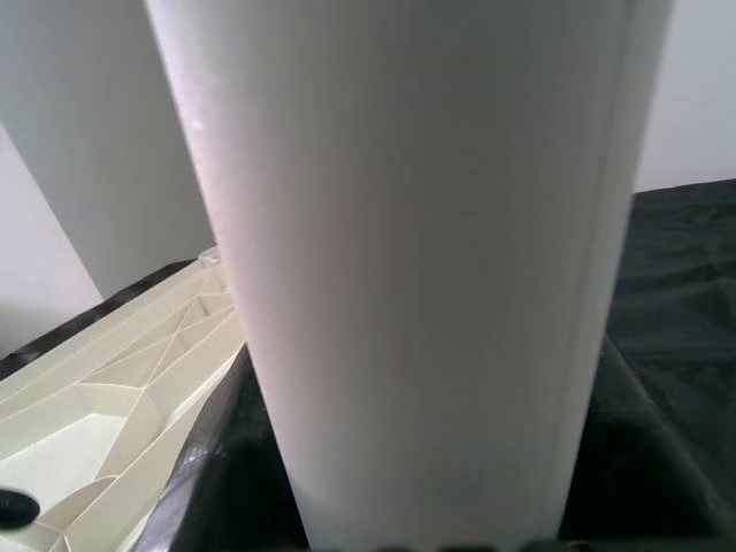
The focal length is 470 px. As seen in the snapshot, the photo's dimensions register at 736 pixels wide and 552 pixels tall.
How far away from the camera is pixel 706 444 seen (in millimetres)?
276

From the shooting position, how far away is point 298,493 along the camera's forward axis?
0.198 ft

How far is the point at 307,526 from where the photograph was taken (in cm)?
6.3

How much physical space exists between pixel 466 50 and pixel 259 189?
0.02 m

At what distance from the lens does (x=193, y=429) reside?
0.06m

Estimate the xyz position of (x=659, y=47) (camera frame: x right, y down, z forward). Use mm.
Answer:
(28, -21, 44)

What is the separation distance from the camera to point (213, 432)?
0.06 m

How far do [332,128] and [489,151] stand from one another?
0.046 ft

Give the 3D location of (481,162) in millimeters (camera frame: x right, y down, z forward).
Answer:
(10, -10, 42)

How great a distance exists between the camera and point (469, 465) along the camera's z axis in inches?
2.17

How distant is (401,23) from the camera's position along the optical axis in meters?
0.04

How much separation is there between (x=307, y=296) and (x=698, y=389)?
37.6cm

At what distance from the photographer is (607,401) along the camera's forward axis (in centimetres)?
6.1

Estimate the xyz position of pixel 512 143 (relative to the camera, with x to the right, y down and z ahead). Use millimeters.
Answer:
(13, -12, 42)

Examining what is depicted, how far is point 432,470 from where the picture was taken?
55mm

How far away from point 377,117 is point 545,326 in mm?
30

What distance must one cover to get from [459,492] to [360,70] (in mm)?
48
